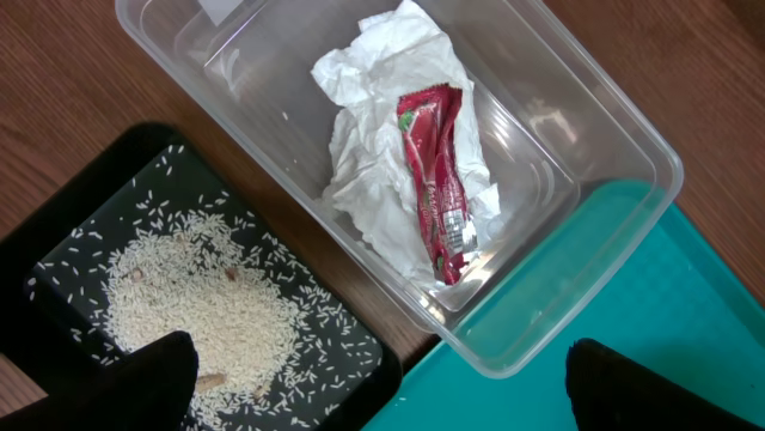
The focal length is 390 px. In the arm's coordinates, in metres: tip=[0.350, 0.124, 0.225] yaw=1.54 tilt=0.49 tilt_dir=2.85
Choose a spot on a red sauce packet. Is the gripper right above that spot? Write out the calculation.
Red sauce packet: at (428, 108)
Going straight down, the gripper lands at: (345, 260)
Offset right in the picture ~ 0.055 m
Offset up in the picture ~ 0.113 m
Picture right, in the arm's axes = (cos(yaw), sin(yaw)) = (cos(1.54), sin(1.54)) = (0.031, 1.000)
Picture up, in the arm's axes = (-sin(yaw), cos(yaw)) = (-1.000, 0.031)
Move = offset right * picture right + offset up * picture up = 0.055 * (0.031, 1.000) + 0.113 * (-1.000, 0.031) = (-0.111, 0.059) m
Target = tip + move = (0.350, 0.124) + (-0.111, 0.059) = (0.239, 0.183) m
Length of the move = sqrt((-0.111)**2 + 0.059**2) = 0.126 m
Lined up (within 0.02 m)? 0.126 >= 0.02, so no
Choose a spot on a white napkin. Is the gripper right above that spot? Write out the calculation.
White napkin: at (399, 60)
Going straight down, the gripper lands at: (345, 260)
Offset right in the picture ~ 0.037 m
Offset up in the picture ~ 0.153 m
Picture right, in the arm's axes = (cos(yaw), sin(yaw)) = (cos(1.54), sin(1.54)) = (0.031, 1.000)
Picture up, in the arm's axes = (-sin(yaw), cos(yaw)) = (-1.000, 0.031)
Move = offset right * picture right + offset up * picture up = 0.037 * (0.031, 1.000) + 0.153 * (-1.000, 0.031) = (-0.152, 0.042) m
Target = tip + move = (0.350, 0.124) + (-0.152, 0.042) = (0.198, 0.166) m
Length of the move = sqrt((-0.152)**2 + 0.042**2) = 0.158 m
Lined up (within 0.02 m)? 0.158 >= 0.02, so no
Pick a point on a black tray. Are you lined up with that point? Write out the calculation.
Black tray: at (65, 292)
Going straight down, the gripper lands at: (345, 260)
Offset right in the picture ~ -0.216 m
Offset up in the picture ~ -0.024 m
Picture right, in the arm's axes = (cos(yaw), sin(yaw)) = (cos(1.54), sin(1.54)) = (0.031, 1.000)
Picture up, in the arm's axes = (-sin(yaw), cos(yaw)) = (-1.000, 0.031)
Move = offset right * picture right + offset up * picture up = -0.216 * (0.031, 1.000) + (-0.024) * (-1.000, 0.031) = (0.017, -0.217) m
Target = tip + move = (0.350, 0.124) + (0.017, -0.217) = (0.367, -0.093) m
Length of the move = sqrt(0.017**2 + (-0.217)**2) = 0.218 m
Lined up (within 0.02 m)? 0.218 >= 0.02, so no
